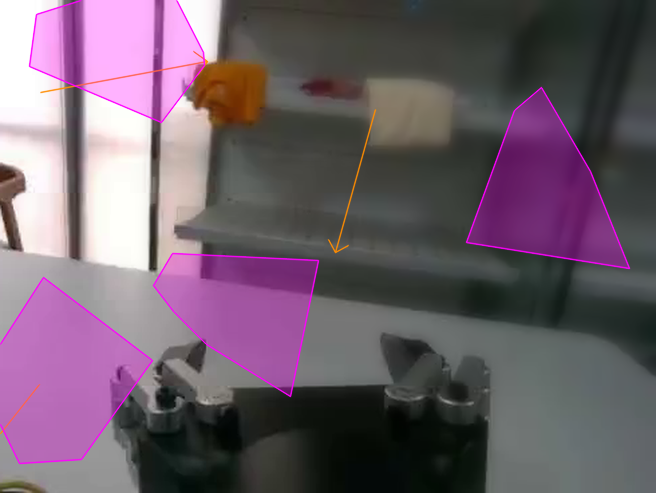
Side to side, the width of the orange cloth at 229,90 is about 0.18 meters.
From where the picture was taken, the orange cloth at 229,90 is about 1.08 meters away.
